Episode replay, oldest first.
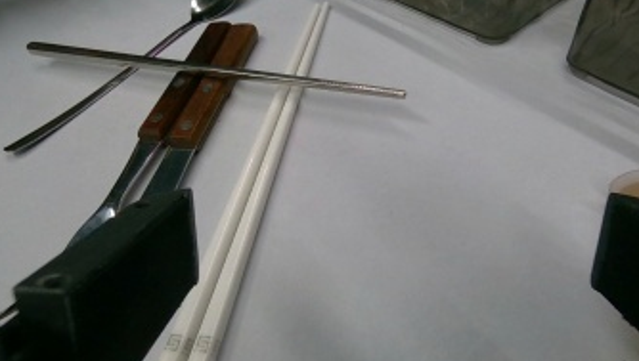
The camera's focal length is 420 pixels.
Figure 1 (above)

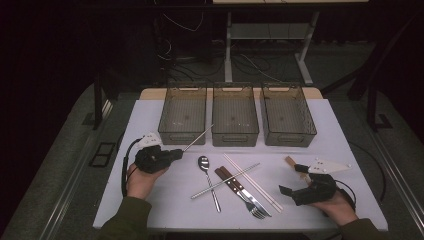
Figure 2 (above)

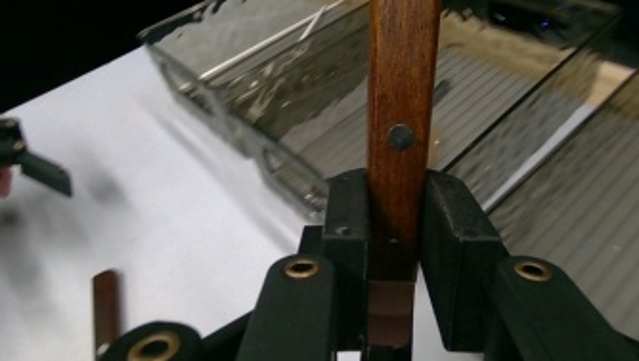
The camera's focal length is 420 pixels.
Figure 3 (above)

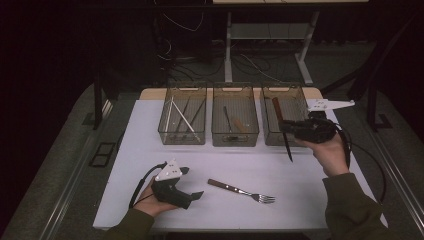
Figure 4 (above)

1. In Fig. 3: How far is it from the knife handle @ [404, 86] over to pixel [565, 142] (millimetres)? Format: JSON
{"answer_mm": 184}
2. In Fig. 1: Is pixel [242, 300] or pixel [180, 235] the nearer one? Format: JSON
{"answer": "pixel [180, 235]"}
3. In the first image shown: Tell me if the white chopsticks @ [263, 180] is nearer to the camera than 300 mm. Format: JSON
{"answer": true}
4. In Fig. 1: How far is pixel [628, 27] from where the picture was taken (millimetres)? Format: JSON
{"answer_mm": 155}
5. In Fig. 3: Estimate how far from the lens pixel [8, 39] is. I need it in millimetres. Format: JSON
{"answer_mm": 620}
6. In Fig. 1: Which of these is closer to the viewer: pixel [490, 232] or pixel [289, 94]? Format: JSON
{"answer": "pixel [490, 232]"}
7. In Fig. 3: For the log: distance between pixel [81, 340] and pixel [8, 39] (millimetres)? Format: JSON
{"answer_mm": 536}
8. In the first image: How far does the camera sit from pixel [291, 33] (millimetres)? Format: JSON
{"answer_mm": 253}
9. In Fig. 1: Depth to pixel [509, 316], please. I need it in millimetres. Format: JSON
{"answer_mm": 125}
